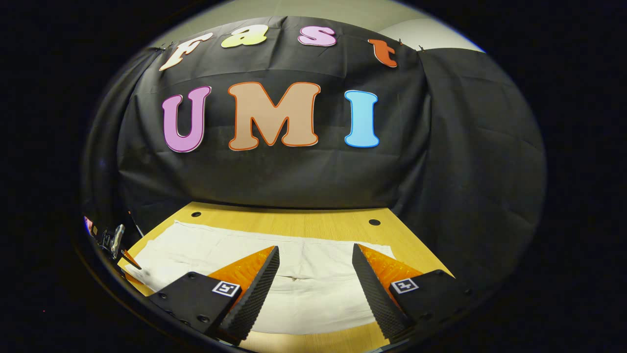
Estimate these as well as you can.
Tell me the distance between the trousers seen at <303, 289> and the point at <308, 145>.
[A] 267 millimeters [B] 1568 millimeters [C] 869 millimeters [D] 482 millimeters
[D]
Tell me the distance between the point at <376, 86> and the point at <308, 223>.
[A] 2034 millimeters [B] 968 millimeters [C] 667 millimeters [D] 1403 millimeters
[C]
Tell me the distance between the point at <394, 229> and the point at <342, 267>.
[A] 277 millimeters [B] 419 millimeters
[A]
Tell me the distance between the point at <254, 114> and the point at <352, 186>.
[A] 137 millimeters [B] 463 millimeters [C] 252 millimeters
[B]
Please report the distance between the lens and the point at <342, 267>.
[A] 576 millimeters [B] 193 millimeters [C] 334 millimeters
[C]
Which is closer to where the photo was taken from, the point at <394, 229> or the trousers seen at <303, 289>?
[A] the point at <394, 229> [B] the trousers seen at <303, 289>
[B]
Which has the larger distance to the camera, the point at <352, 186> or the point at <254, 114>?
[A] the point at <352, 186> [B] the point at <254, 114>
[A]
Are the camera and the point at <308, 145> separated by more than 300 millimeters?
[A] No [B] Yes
[B]
